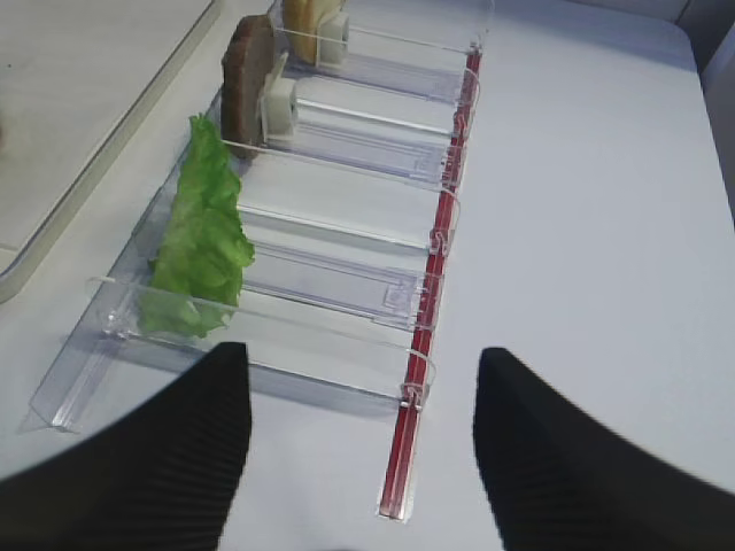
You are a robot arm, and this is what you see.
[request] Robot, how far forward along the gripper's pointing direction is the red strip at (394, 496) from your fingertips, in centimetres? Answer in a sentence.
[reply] The approach-axis offset between the TCP and the red strip at (394, 496) is 10.5 cm.
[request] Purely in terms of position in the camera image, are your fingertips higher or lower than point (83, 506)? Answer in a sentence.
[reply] The fingertips are higher in the camera image.
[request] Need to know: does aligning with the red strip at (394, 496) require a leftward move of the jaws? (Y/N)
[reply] N.
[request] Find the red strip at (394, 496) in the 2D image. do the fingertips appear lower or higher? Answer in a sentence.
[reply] In the 2D image, the fingertips appear higher than the red strip at (394, 496).
